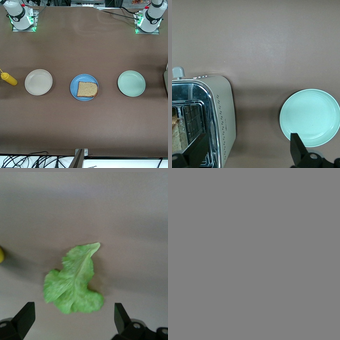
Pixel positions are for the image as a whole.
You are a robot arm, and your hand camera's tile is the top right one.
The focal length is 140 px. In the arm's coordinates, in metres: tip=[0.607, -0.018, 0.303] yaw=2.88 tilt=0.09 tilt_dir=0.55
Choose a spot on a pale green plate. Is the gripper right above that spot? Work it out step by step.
Pale green plate: at (310, 118)
Going straight down, the gripper lands at: (260, 87)
Error right in the picture ≈ 0.165 m
Error up in the picture ≈ -0.107 m
Picture right, in the arm's axes = (cos(yaw), sin(yaw)) = (cos(2.88), sin(2.88)) = (-0.966, 0.259)
Picture up, in the arm's axes = (-sin(yaw), cos(yaw)) = (-0.259, -0.966)
Move = error right * picture right + error up * picture up = 0.165 * (-0.966, 0.259) + (-0.107) * (-0.259, -0.966) = (-0.132, 0.146) m
New position = tip + move = (0.607, -0.018) + (-0.132, 0.146) = (0.475, 0.128) m
Length of the move = sqrt((-0.132)^2 + 0.146^2) = 0.197 m
Lined up (within 0.02 m)? 0.197 >= 0.02, so no
